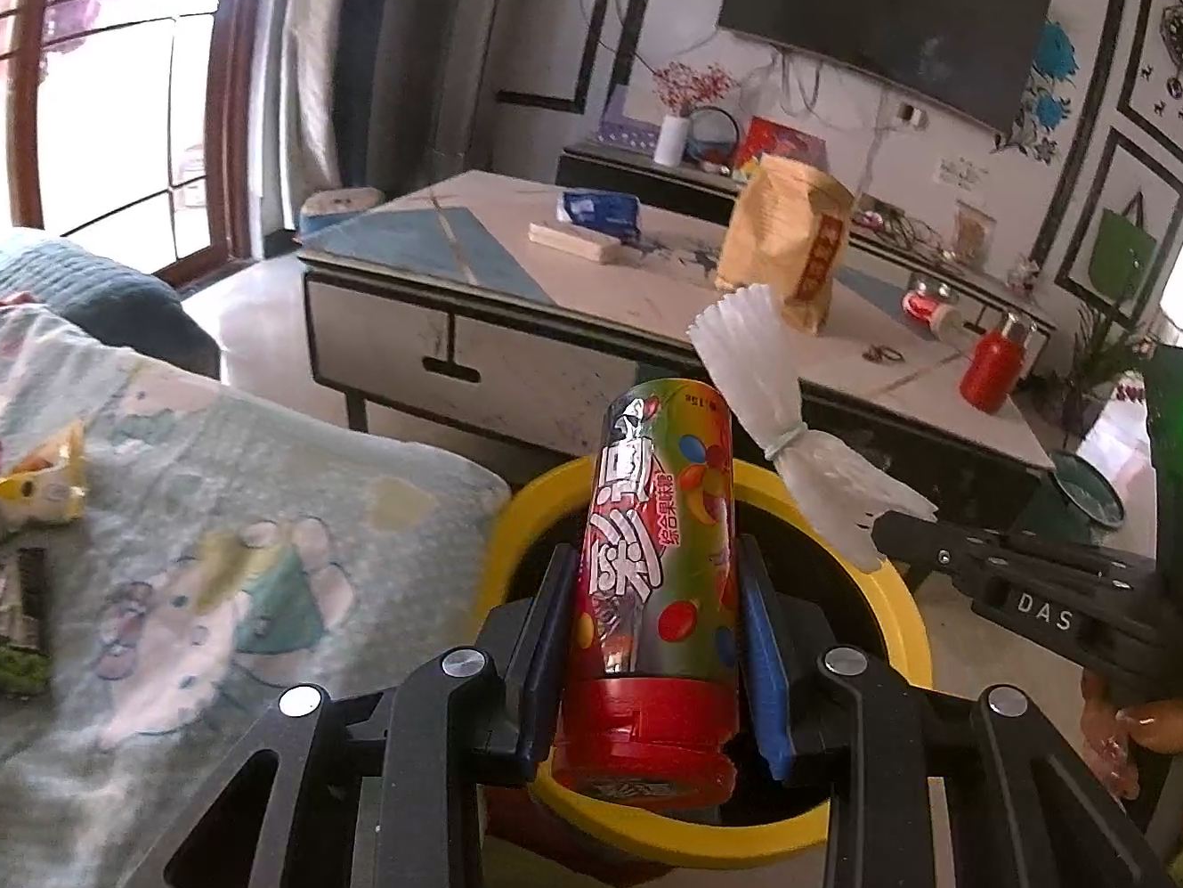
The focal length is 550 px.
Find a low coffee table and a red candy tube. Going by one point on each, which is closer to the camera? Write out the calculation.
Low coffee table: pixel (506, 281), depth ≈ 77.2 cm
Red candy tube: pixel (657, 576), depth ≈ 9.7 cm
Compare the depths: 9.7 < 77.2
Answer: red candy tube
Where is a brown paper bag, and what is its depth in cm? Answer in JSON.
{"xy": [790, 246], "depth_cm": 79.1}
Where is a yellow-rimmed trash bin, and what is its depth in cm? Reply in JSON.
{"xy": [905, 622], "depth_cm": 30.7}
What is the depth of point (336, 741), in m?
0.061
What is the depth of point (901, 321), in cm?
105.2
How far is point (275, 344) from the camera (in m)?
1.283
